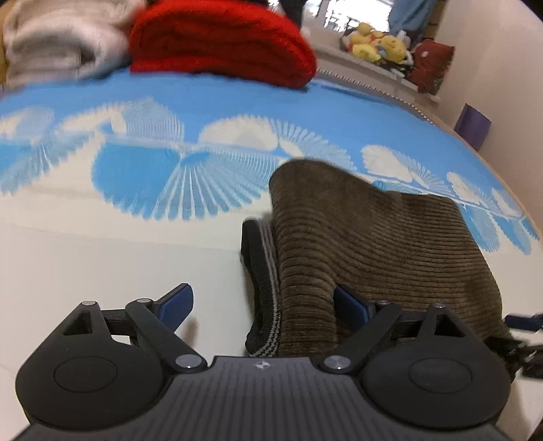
Query: Compute the depth of point (419,170) in camera coordinates.
Result: 509 millimetres
Query: How far away does the bed at (85,257) sit from the point where this was shot?
Result: 186 millimetres
Query: What is the depth value of point (332,146)?
Result: 456 millimetres
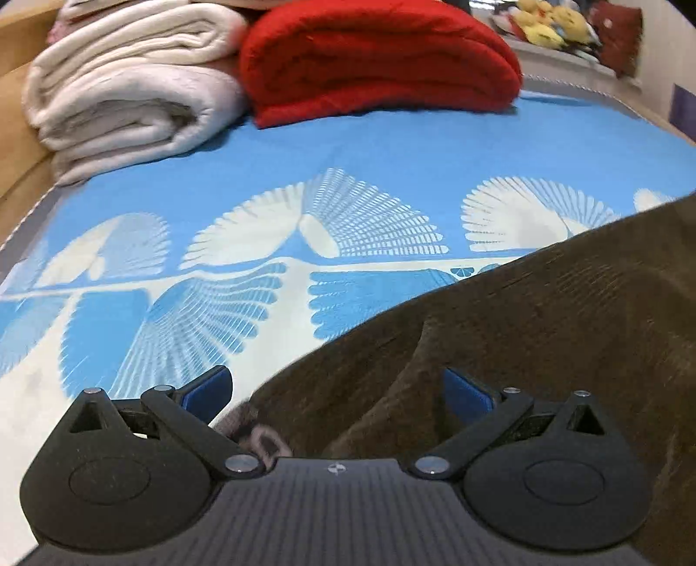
Query: Compute the depth of point (116,232) in camera coordinates.
Result: 380 millimetres
Query: How far away does the rolled white blanket at (126,96) sit from the point where this was shot?
Result: 436 millimetres
Query: What is the depth value of the folded red blanket at (378,57)?
Result: 461 millimetres
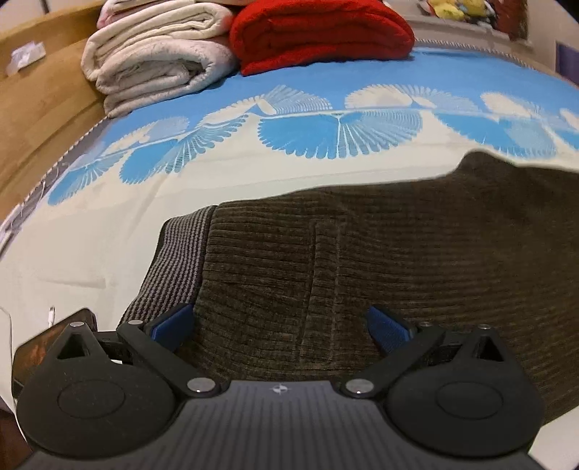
Query: Compute the depth of point (233,29) in camera coordinates.
Result: 606 millimetres
Query: How far away does the grey striped ribbed waistband at (173,260) sit from the point where this was shot?
Result: 170 millimetres
Query: What is the depth value of the bedspread at (325,94)?
Result: 479 millimetres
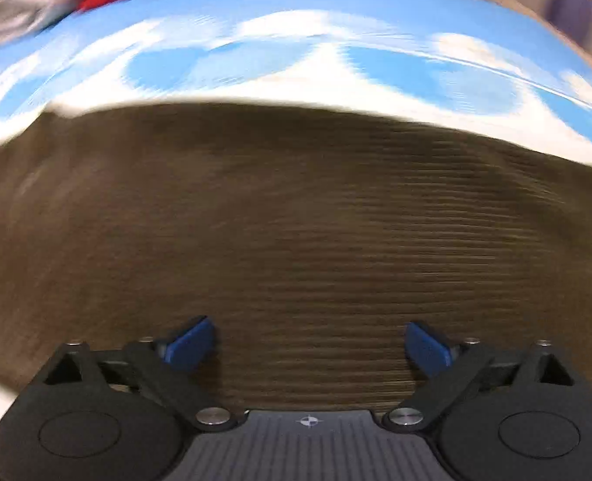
Query: Compute the depth of the pants at (313,236) in camera coordinates.
Result: 191 millimetres
Query: How far away does point (318,108) sit from the point where this was shot?
Result: 257 millimetres
Query: What is the depth value of point (139,17)?
Result: 514 millimetres
